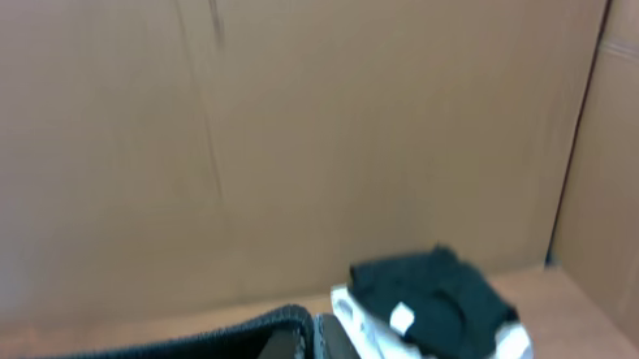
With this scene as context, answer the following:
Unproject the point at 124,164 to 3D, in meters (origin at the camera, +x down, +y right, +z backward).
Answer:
(-0.025, -0.325, -0.692)

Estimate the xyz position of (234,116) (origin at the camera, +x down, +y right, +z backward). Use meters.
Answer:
(-0.102, -0.137, -0.679)

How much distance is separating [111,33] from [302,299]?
605 mm

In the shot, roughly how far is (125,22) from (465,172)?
2.046 feet

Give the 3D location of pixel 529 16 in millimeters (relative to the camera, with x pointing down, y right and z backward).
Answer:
(-256, 328, -666)

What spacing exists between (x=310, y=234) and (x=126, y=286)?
38.0cm

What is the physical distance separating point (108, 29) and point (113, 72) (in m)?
0.062

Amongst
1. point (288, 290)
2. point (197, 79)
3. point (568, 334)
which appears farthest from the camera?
point (288, 290)

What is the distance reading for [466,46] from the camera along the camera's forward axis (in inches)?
26.64

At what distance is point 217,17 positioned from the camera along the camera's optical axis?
601 mm

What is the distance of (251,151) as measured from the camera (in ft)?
2.351

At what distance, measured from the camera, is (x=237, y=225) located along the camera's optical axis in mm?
791

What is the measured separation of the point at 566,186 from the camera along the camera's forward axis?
33.52 inches

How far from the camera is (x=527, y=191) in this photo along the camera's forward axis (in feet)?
2.776

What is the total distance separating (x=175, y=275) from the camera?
0.828 m

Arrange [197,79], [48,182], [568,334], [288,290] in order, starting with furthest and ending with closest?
1. [288,290]
2. [568,334]
3. [48,182]
4. [197,79]

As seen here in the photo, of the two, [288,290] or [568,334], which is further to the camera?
[288,290]

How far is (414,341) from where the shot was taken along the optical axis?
2.065 ft

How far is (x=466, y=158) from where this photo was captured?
2.580 ft

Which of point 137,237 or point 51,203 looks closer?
point 51,203

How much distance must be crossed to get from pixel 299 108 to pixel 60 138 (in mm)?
383

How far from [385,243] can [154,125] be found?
19.47 inches
